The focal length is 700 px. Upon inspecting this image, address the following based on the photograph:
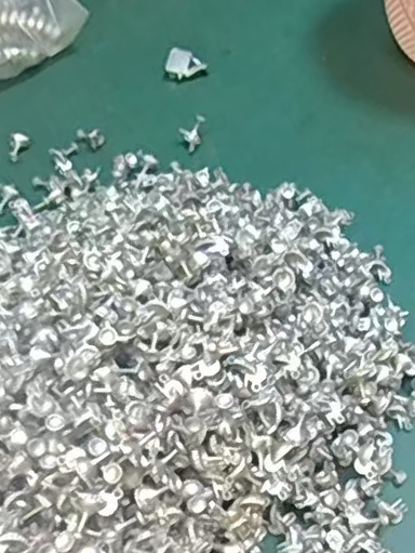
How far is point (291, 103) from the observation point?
41.7 centimetres

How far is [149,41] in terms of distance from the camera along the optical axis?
468mm

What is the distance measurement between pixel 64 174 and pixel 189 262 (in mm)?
147

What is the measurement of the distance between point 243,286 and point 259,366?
4.4 centimetres

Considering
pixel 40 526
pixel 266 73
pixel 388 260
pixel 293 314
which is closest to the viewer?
pixel 40 526

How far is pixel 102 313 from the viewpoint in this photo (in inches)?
10.72

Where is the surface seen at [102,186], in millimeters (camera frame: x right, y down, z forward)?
(-54, -46, 382)

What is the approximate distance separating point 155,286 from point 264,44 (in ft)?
0.776

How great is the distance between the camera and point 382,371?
0.928 ft

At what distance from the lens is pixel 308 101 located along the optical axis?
16.36 inches

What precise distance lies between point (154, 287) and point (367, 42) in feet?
0.810

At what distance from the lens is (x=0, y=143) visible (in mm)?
421

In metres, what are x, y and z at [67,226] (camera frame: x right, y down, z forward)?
(-0.068, -0.023, 0.358)

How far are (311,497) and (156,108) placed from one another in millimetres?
254

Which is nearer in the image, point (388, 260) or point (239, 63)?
point (388, 260)

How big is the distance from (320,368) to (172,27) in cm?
28.8

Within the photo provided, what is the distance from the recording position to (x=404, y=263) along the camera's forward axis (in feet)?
1.107

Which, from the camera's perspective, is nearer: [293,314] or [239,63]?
[293,314]

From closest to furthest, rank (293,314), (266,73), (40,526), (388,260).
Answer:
1. (40,526)
2. (293,314)
3. (388,260)
4. (266,73)

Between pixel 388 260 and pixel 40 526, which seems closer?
pixel 40 526

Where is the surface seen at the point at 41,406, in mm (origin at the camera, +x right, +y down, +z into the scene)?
(-55, 44, 240)

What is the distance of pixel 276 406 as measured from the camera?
0.819ft

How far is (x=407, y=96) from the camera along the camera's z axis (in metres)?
0.408
